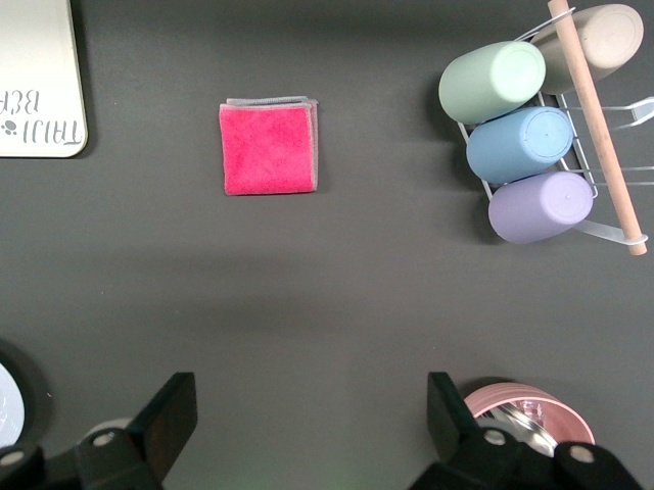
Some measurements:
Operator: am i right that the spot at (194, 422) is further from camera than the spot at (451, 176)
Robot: no
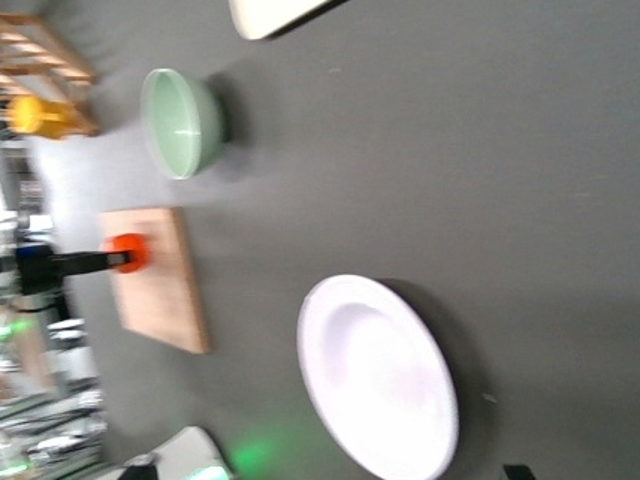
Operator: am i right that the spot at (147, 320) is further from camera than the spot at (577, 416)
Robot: yes
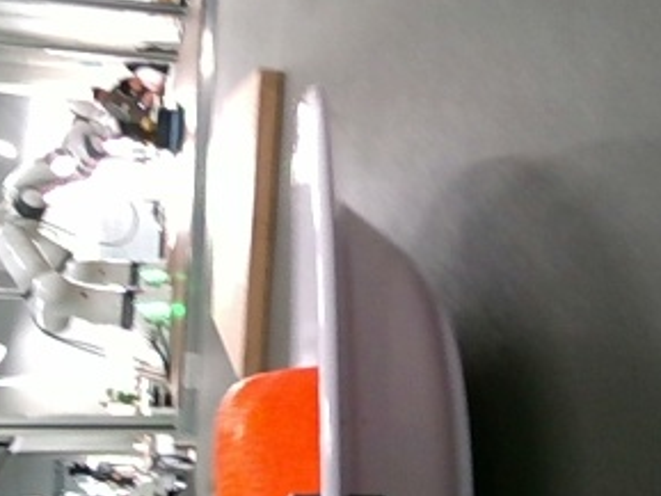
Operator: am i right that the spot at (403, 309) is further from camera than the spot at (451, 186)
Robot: no
